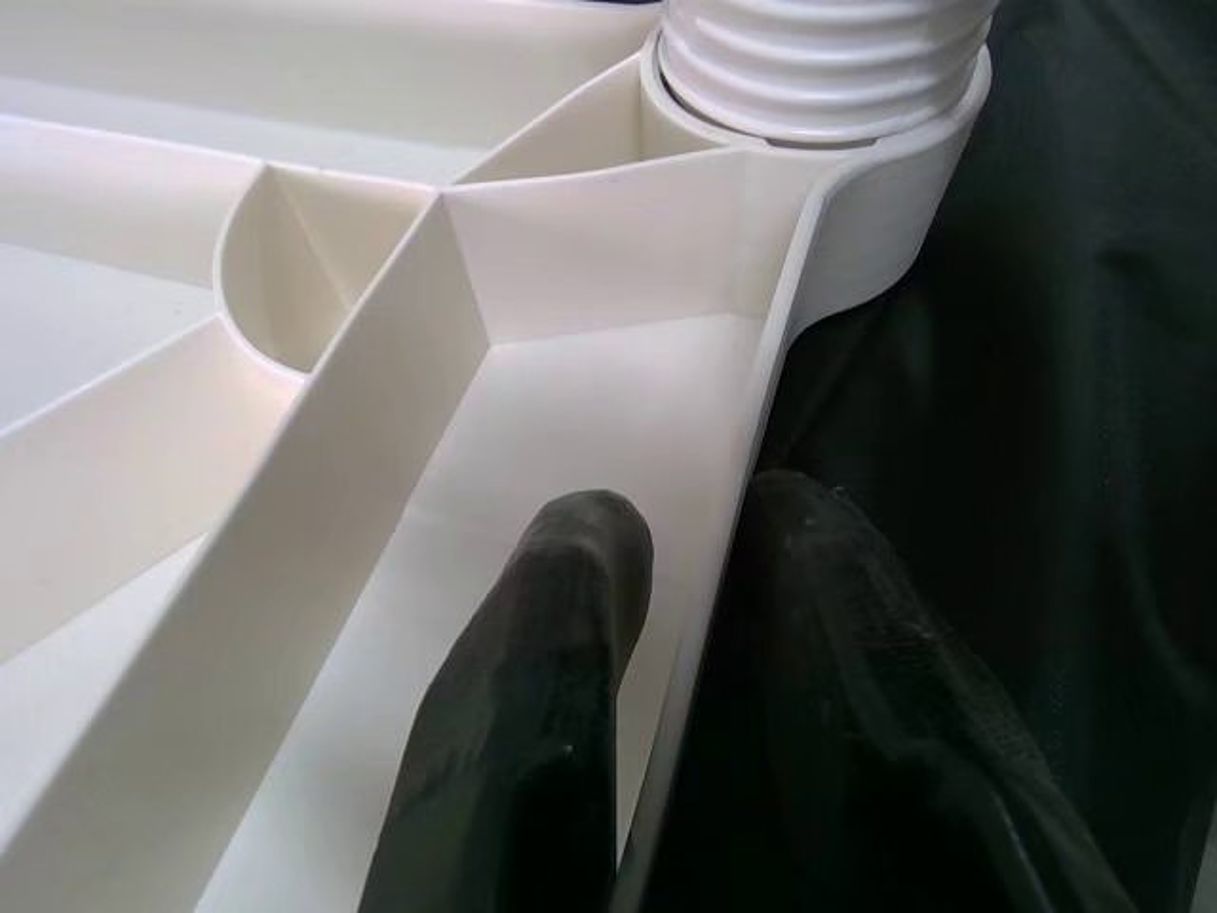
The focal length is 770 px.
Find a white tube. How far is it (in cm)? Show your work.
Pixel: (788, 71)
Edge pixels: (662, 72), (970, 72)
Apparent size = 970 - 662 = 308 px
True size ≈ 4.8 cm
Depth = focal length · true size / apparent size = 770 · 4.8 / 308 = 12.0 cm
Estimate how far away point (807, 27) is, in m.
0.106
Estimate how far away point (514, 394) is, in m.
0.150
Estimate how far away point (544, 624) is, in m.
0.066
